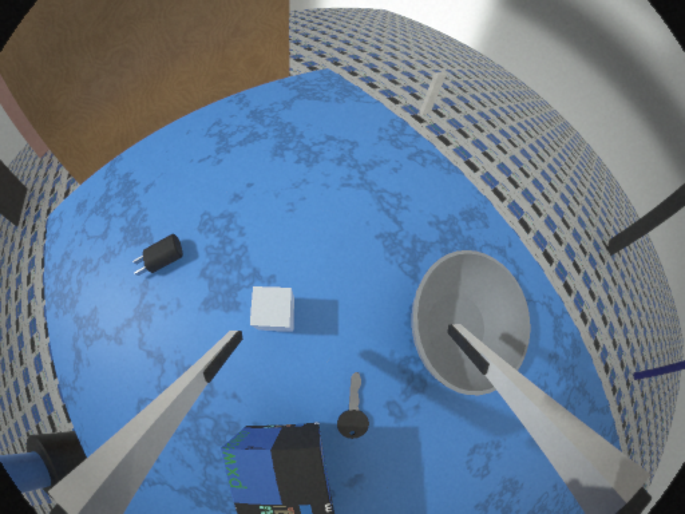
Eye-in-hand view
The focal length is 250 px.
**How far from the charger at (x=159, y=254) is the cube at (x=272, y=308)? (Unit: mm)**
about 119 millimetres

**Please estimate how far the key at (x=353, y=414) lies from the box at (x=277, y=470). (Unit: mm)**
about 77 millimetres

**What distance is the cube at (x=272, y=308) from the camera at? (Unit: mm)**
about 161 millimetres

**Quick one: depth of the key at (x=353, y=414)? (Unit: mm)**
about 158 millimetres

